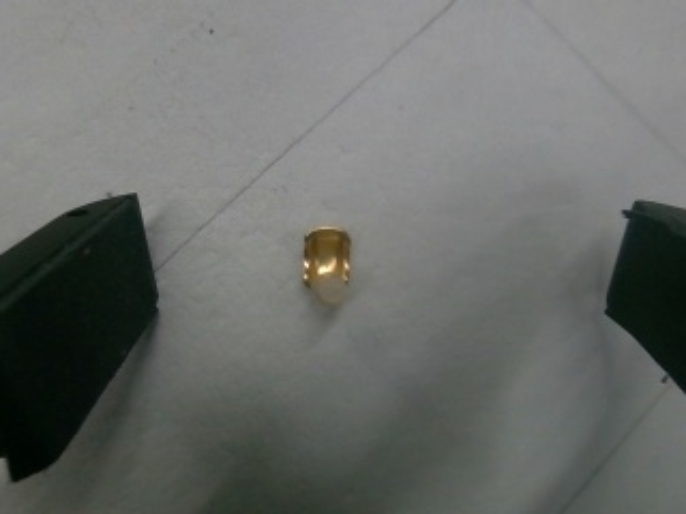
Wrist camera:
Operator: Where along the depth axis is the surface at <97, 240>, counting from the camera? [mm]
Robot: 67 mm
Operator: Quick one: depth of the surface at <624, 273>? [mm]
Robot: 80 mm
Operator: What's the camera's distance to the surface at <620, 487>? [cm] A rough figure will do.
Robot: 9 cm
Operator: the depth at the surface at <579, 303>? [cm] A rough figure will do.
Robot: 10 cm
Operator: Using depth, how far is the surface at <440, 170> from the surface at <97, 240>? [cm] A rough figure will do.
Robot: 7 cm
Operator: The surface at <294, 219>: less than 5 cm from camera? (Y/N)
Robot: N
